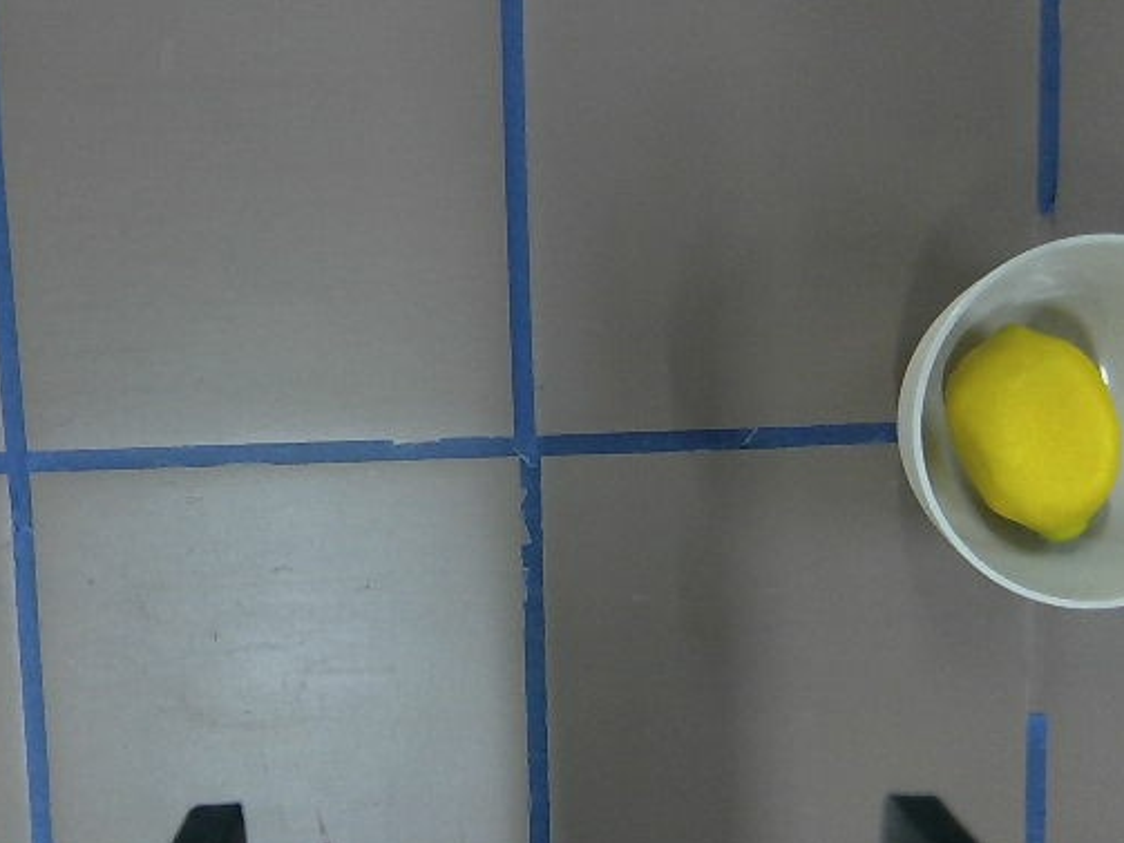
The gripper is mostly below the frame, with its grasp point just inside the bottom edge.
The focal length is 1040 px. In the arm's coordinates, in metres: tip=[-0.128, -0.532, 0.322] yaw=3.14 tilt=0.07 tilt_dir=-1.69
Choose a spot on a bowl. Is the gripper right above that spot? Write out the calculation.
Bowl: pixel (1105, 573)
Where the gripper would land: (504, 542)
Gap right in the image ~ 0.253 m
Gap up in the image ~ -0.013 m
Image right, in the arm's axes = (cos(yaw), sin(yaw)) = (cos(3.14), sin(3.14)) = (-1.000, 0.002)
Image up, in the arm's axes = (-sin(yaw), cos(yaw)) = (-0.002, -1.000)
Move = gap right * image right + gap up * image up = 0.253 * (-1.000, 0.002) + (-0.013) * (-0.002, -1.000) = (-0.253, 0.014) m
Goal = tip + move = (-0.128, -0.532) + (-0.253, 0.014) = (-0.381, -0.518) m
Length of the move = sqrt((-0.253)**2 + 0.014**2) = 0.253 m
Lined up (within 0.02 m)? 0.253 >= 0.02, so no
